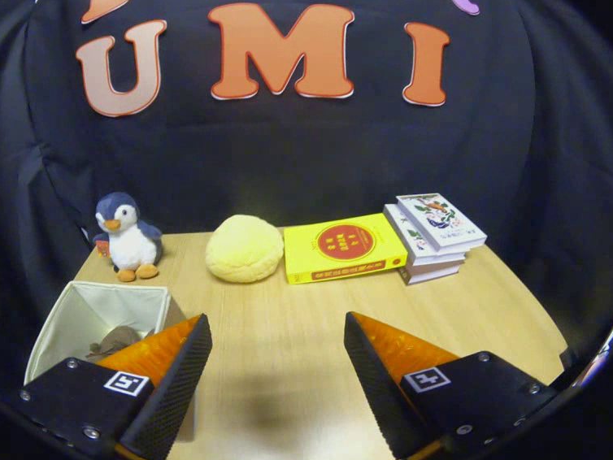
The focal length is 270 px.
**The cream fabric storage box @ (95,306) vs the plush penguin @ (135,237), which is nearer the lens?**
cream fabric storage box

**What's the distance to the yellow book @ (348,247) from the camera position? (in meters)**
0.572

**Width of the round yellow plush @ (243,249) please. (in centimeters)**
15.3

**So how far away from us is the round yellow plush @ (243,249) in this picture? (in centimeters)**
50.6

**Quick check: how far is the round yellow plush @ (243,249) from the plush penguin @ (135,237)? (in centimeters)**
25.9

